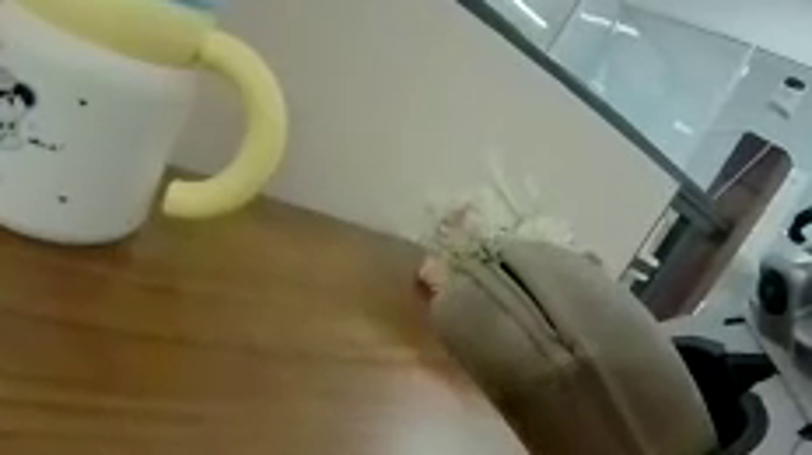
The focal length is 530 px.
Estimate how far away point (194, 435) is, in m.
0.195
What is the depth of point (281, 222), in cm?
44.8
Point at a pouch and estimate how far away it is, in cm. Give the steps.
Pixel: (572, 362)
Endpoints: (498, 406), (636, 298)
Size in pixels = √((636 − 498)² + (406 − 298)²) = 175 px
Real size ≈ 5.2 cm
Distance = focal length × real size ÷ size in pixels = 530 × 5.2 ÷ 175 = 15.7 cm
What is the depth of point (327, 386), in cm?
27.6
